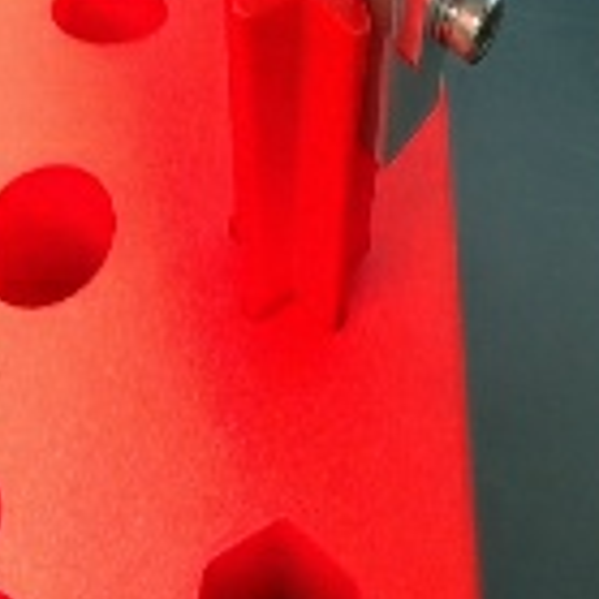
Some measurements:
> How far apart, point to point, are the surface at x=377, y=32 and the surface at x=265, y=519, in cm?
8.3 centimeters
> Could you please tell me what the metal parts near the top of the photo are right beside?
A ridged red upright piece
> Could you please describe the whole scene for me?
A red surface with several holes of different shapes fills most of the view, and a ridged red piece stands upright on or in it. Shiny metal parts, including what looks like a bolt head, are at the top right. The background on the right is a plain dark grey-blue.
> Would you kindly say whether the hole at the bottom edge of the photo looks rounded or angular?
Angular, with a pointed top
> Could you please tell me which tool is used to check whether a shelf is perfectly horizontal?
A spirit level
